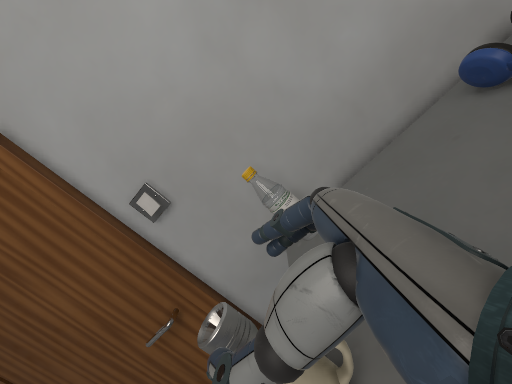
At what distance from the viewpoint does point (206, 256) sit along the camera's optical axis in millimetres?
681

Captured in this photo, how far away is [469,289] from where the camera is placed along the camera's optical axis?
48 millimetres

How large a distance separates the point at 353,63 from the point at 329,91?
73 millimetres

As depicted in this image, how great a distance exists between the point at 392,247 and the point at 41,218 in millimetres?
862

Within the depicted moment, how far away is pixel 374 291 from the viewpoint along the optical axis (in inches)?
2.41

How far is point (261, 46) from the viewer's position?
496mm

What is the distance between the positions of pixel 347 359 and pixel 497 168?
30.1 centimetres

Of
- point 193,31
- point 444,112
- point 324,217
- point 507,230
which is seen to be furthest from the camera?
point 193,31

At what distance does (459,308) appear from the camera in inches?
1.81

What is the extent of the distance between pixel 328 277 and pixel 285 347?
0.031 m

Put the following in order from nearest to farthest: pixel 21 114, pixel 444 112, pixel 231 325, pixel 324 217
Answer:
pixel 324 217 < pixel 231 325 < pixel 444 112 < pixel 21 114

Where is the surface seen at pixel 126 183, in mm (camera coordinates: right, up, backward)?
(-354, 23, -615)

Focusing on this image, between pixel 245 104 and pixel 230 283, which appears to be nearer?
pixel 245 104

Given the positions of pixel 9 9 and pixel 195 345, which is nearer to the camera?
pixel 9 9

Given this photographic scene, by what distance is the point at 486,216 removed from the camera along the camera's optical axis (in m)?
0.259

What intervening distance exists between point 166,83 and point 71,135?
0.291 metres

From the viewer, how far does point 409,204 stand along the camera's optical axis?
1.187 feet

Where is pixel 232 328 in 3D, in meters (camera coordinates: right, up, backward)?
(-0.022, -0.126, -0.208)

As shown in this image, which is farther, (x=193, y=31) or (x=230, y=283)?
(x=230, y=283)

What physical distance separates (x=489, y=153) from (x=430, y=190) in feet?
0.271

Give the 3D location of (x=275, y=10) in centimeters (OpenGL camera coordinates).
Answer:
(4.1, 38.2, -47.4)

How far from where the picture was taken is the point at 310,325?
0.076 metres

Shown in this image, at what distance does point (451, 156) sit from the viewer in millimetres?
362
